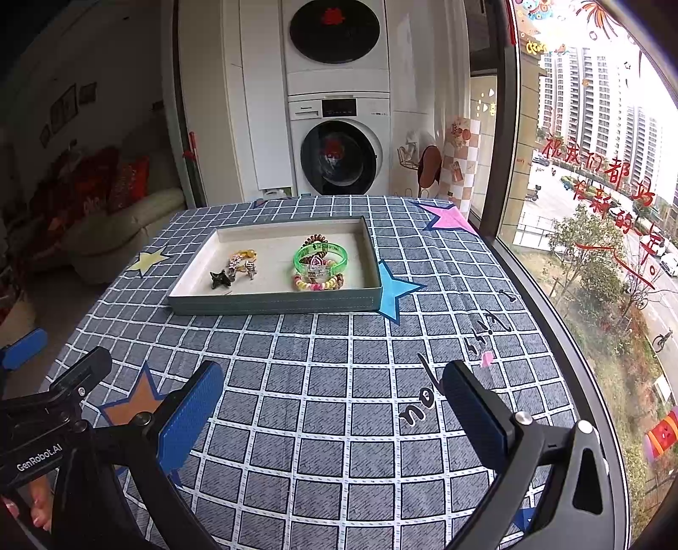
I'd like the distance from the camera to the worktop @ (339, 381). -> 25 cm
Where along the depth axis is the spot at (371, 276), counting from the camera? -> 37 cm
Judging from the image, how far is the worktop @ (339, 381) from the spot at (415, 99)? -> 161 cm
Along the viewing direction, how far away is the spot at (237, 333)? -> 30 cm
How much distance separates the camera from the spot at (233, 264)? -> 39 cm
